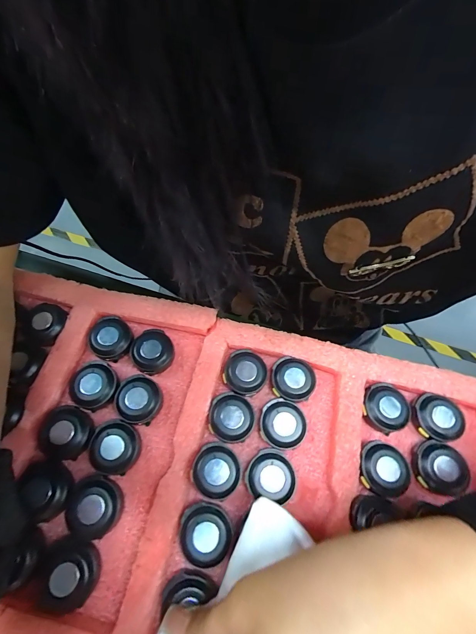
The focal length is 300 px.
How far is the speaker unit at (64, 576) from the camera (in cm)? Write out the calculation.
Edge pixels: (68, 537), (68, 613)
True size ≈ 3.9 cm
Size in the image = 613 - 537 = 76 px
Depth = focal length × true size / size in the image = 300 × 3.9 / 76 = 15.4 cm
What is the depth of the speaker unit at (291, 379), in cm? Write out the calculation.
Edge pixels: (271, 379), (315, 379)
True size ≈ 3.0 cm
Size in the image = 315 - 271 = 44 px
Depth = focal length × true size / size in the image = 300 × 3.0 / 44 = 20.5 cm
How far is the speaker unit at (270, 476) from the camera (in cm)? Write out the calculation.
Edge pixels: (271, 449), (271, 500)
True size ≈ 3.1 cm
Size in the image = 500 - 449 = 51 px
Depth = focal length × true size / size in the image = 300 × 3.1 / 51 = 18.2 cm
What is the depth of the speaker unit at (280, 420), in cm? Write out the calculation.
Edge pixels: (282, 399), (282, 448)
True size ≈ 3.1 cm
Size in the image = 448 - 399 = 49 px
Depth = focal length × true size / size in the image = 300 × 3.1 / 49 = 19.0 cm
